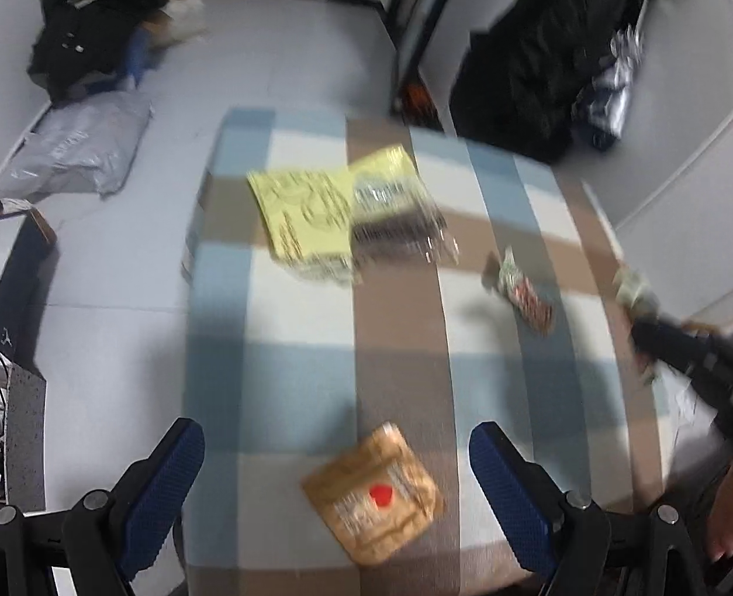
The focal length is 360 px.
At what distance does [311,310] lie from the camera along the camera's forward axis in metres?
0.20

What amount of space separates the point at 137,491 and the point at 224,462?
10.0 centimetres

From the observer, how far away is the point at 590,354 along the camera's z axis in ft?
0.86

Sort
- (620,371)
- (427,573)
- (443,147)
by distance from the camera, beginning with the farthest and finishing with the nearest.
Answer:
(443,147), (620,371), (427,573)

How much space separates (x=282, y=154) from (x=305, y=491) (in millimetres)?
233

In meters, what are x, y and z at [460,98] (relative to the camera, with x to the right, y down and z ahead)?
(0.187, -0.384, 0.600)

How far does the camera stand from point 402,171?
0.26 metres

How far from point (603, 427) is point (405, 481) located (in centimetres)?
18.5

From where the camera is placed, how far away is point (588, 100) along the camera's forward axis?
379 mm

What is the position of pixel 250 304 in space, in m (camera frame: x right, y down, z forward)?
(-0.065, 0.003, 0.196)

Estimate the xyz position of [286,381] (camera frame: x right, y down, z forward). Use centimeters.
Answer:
(-4.2, 4.3, 18.2)

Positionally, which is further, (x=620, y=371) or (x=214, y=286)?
(x=620, y=371)

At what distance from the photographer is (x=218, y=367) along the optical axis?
0.571ft

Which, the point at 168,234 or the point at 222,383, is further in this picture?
the point at 168,234

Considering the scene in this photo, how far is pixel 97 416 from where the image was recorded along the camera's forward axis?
456mm

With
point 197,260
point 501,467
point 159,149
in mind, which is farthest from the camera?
point 159,149

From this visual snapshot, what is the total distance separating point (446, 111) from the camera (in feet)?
3.10

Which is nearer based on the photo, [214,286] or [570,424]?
[214,286]

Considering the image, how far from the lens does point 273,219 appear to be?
0.21m

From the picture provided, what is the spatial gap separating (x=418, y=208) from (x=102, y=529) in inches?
9.78

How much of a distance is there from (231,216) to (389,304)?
11.7 cm

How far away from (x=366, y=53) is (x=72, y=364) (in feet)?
4.95

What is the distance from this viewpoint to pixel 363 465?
0.17m
